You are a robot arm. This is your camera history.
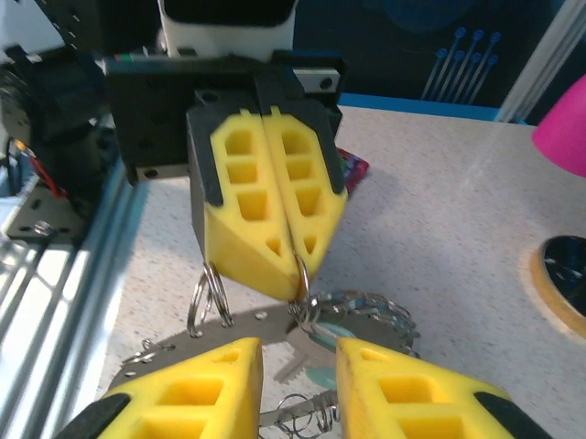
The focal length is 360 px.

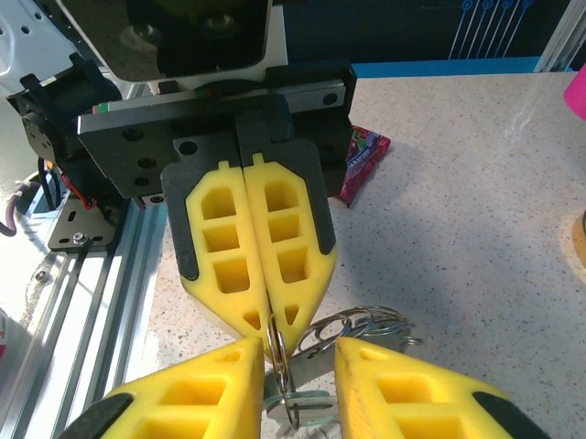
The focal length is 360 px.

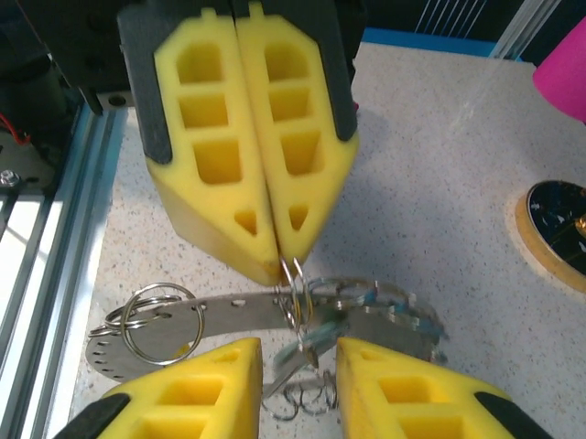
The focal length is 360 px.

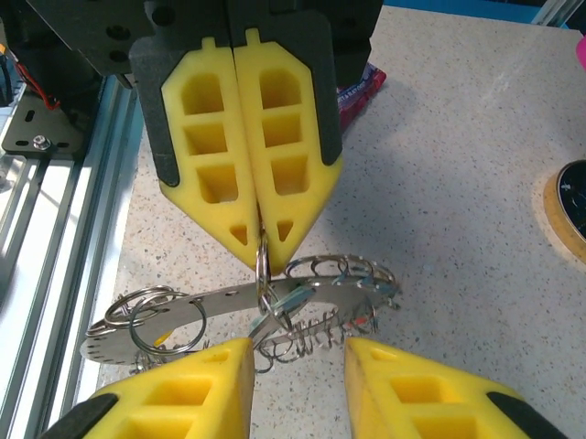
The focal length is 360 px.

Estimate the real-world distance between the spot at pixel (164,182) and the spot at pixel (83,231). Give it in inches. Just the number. 10.4
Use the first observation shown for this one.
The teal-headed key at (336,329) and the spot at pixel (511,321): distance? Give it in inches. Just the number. 13.3
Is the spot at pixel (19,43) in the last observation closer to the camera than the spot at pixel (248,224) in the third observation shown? No.
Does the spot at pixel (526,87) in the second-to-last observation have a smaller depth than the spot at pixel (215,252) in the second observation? No.
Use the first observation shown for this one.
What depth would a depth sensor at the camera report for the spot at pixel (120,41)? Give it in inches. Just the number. 8.4
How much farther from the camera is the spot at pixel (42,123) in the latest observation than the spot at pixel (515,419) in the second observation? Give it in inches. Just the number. 11.5
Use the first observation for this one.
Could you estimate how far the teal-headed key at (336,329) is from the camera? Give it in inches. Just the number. 4.8
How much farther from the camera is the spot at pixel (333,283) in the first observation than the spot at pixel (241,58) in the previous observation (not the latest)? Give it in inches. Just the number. 11.3
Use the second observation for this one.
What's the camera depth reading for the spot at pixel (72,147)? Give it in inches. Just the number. 13.5
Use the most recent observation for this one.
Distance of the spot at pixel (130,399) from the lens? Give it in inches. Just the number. 2.5
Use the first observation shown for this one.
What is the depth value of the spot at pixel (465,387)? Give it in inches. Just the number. 2.6
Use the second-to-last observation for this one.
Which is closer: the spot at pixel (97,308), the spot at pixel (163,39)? spot at pixel (163,39)
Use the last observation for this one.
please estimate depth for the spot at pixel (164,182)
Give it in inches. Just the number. 3.8
